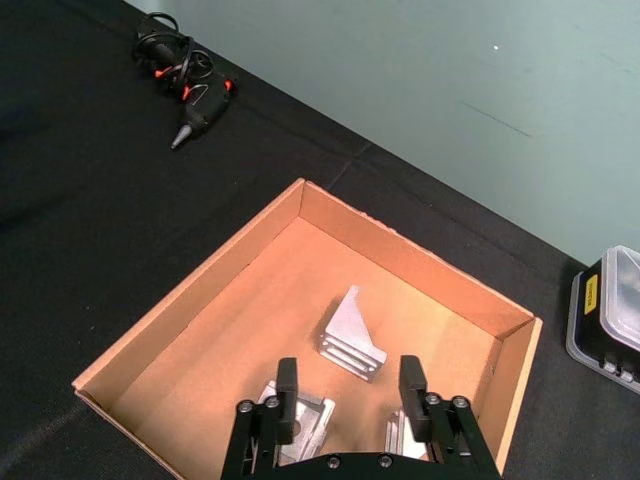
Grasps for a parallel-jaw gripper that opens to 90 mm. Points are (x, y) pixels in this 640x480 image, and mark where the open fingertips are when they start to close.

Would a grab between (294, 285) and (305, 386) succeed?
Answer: No

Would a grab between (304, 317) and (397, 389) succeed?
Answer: Yes

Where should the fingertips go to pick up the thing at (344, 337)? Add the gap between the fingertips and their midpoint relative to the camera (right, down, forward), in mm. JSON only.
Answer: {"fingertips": [[333, 294], [358, 395]], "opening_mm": 72, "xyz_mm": [17, 67, 263]}

